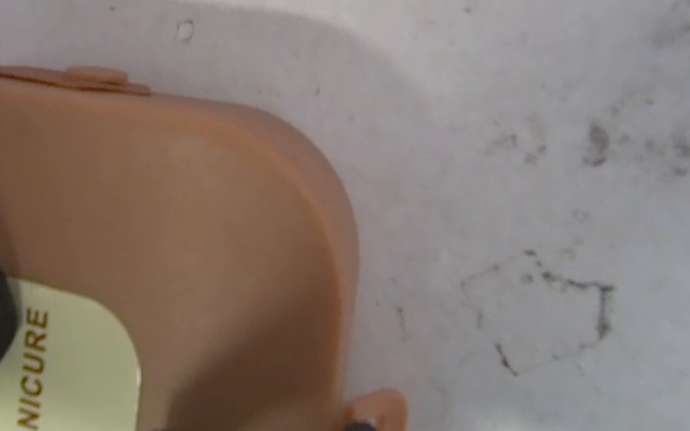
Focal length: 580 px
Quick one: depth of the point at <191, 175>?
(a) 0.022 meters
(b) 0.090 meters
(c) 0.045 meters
(b)

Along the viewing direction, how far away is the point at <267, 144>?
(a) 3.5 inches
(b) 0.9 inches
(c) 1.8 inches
(a)

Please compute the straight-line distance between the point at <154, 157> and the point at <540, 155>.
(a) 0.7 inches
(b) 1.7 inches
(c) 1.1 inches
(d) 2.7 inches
(d)

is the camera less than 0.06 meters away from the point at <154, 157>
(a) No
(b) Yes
(a)

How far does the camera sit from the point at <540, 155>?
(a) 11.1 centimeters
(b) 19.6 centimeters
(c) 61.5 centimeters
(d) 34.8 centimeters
(a)

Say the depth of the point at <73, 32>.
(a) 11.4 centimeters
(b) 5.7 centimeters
(a)

